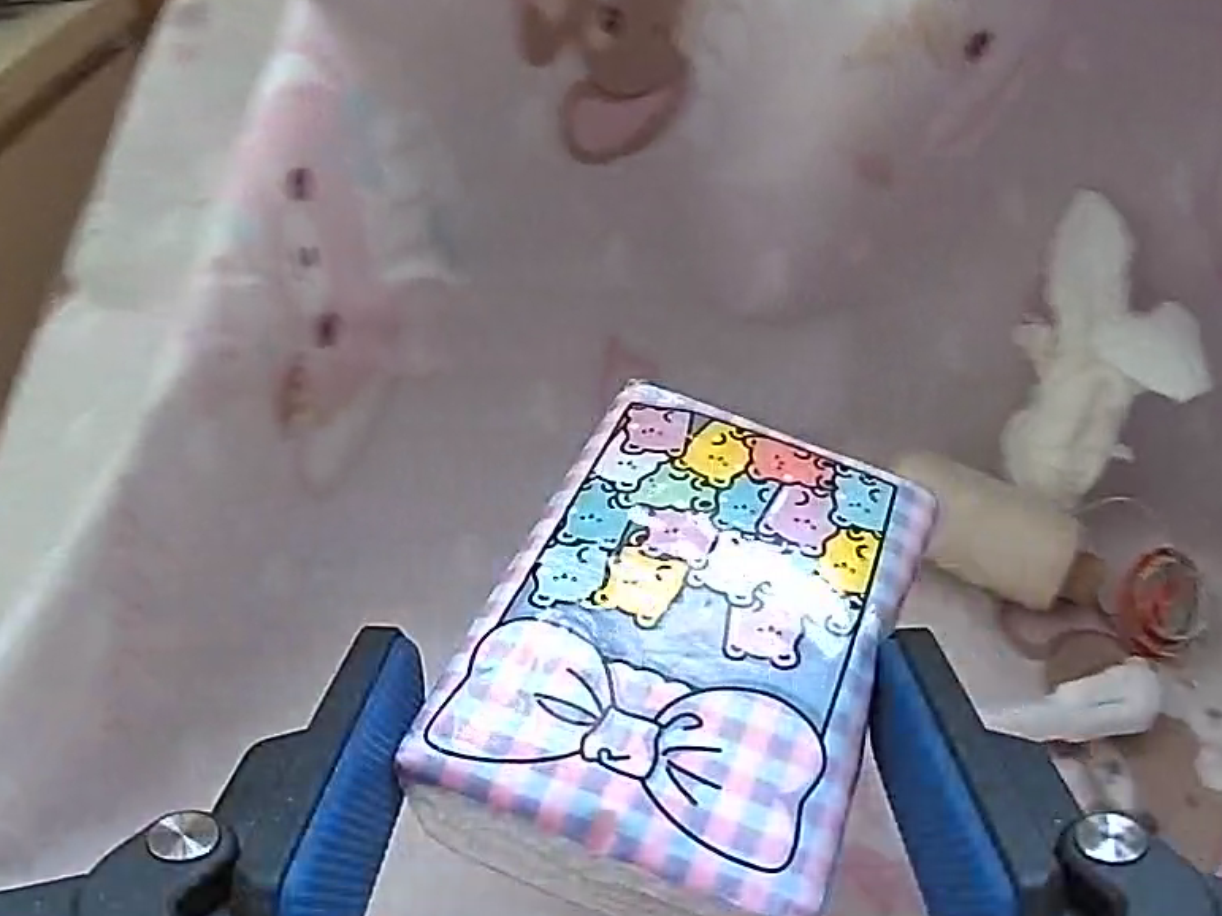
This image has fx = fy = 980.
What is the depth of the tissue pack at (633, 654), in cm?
11.7
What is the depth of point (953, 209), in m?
0.217
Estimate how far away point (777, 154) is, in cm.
21.7
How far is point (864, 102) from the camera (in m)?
0.197
